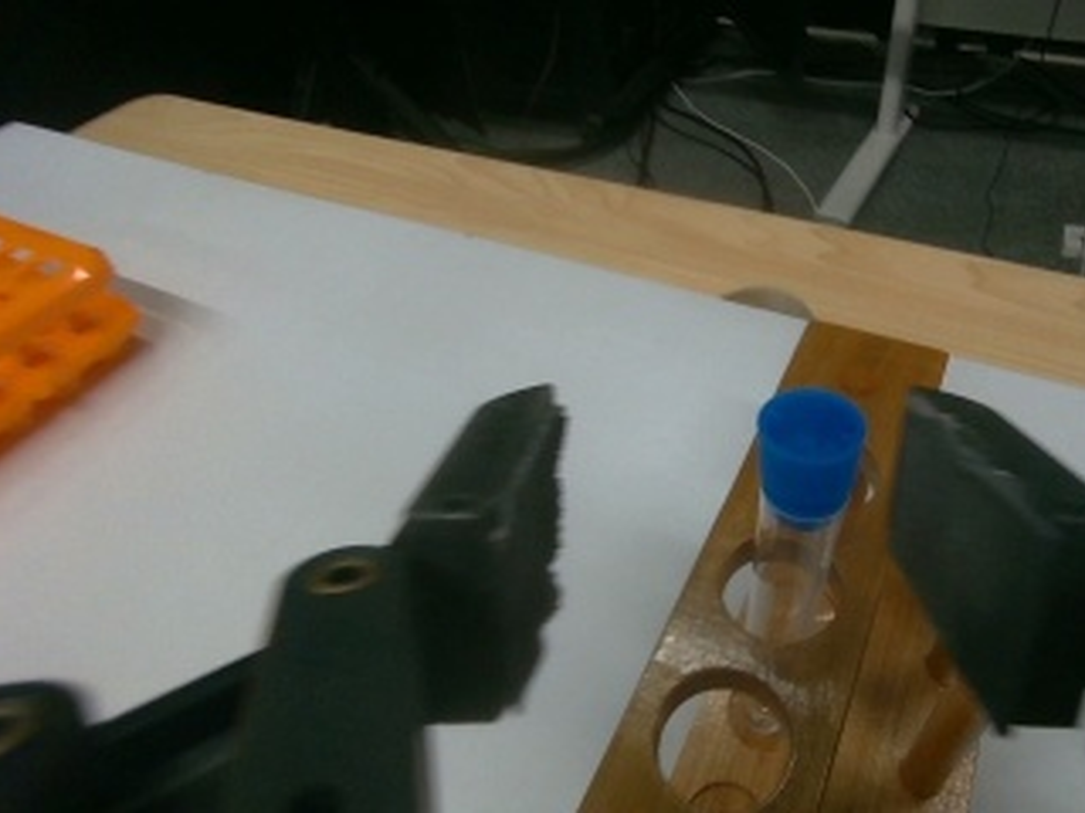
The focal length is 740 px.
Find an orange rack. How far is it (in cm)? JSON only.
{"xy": [32, 320], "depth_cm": 28.7}
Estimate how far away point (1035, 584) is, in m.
0.068
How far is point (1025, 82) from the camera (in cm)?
171.5
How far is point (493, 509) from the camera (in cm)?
7.2
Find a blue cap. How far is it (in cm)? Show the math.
Location: (812, 418)
Edge pixels: (790, 512), (820, 391)
Span in pixels = sqrt((820 - 790)^2 + (512 - 391)^2) = 125 px
Actual span: about 2.0 cm
Depth = focal length * actual span / span in pixels = 740 * 2.0 / 125 = 11.8 cm
